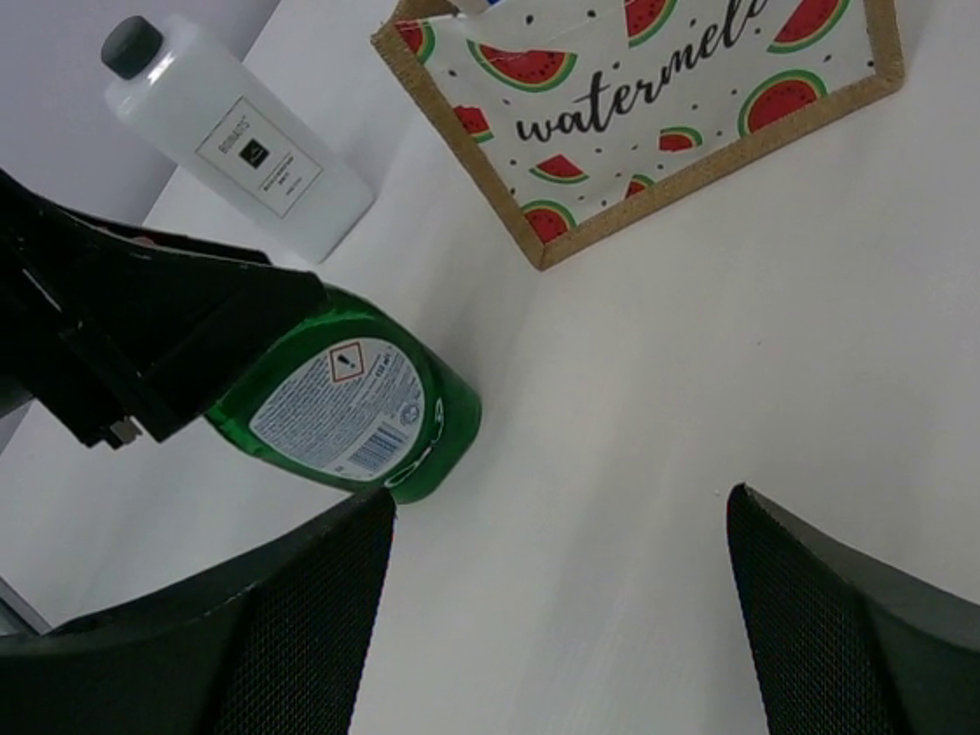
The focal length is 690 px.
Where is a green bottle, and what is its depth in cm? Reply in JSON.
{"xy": [346, 405], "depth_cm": 31.3}
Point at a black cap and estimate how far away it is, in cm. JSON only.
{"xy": [133, 44], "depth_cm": 38.4}
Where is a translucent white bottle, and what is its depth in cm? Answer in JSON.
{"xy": [180, 91], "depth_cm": 40.1}
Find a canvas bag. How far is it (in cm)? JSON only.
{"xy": [587, 110], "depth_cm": 33.0}
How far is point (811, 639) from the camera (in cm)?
10.3
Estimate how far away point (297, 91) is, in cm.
65.4
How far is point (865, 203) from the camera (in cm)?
34.0
